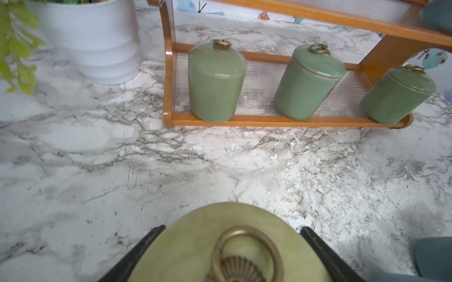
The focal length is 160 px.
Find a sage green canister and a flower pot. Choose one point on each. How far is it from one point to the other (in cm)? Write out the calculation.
Sage green canister: pixel (217, 64), depth ≈ 18.2 cm
Flower pot: pixel (93, 31), depth ≈ 19.0 cm
Offset in the image plane ≈ 15.5 cm
Depth offset = 19.0 - 18.2 = 0.8 cm
Total distance = sqrt(offset in the image plane^2 + depth offset^2) = sqrt(15.5^2 + 0.8^2) = 15.5 cm
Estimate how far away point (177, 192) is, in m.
0.209
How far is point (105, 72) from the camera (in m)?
0.240
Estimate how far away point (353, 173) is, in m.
0.278
